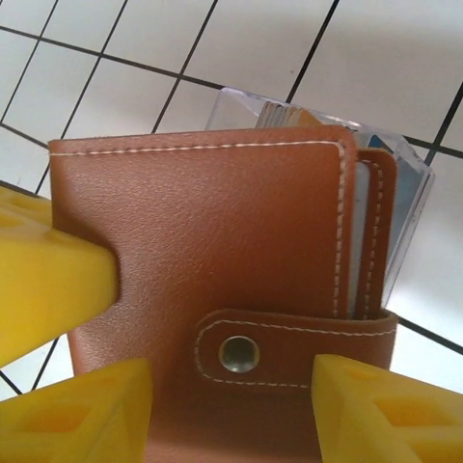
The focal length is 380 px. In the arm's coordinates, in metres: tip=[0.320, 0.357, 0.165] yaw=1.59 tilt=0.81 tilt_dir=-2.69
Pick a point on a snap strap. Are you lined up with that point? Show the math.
Snap strap: pixel (241, 354)
Going straight down, the gripper lands at: (230, 376)
Offset right in the image ~ 0.003 m
Offset up in the image ~ 0.005 m
Image right, in the arm's axes = (cos(yaw), sin(yaw)) = (cos(1.59), sin(1.59)) = (-0.019, 1.000)
Image up, in the arm's axes = (-sin(yaw), cos(yaw)) = (-1.000, -0.019)
Move = offset right * image right + offset up * image up = 0.003 * (-0.019, 1.000) + 0.005 * (-1.000, -0.019) = (-0.005, 0.003) m
Target = tip + move = (0.320, 0.357) + (-0.005, 0.003) = (0.315, 0.360) m
Length of the move = sqrt((-0.005)**2 + 0.003**2) = 0.006 m
Lined up (within 0.02 m)? 0.006 < 0.02, so yes
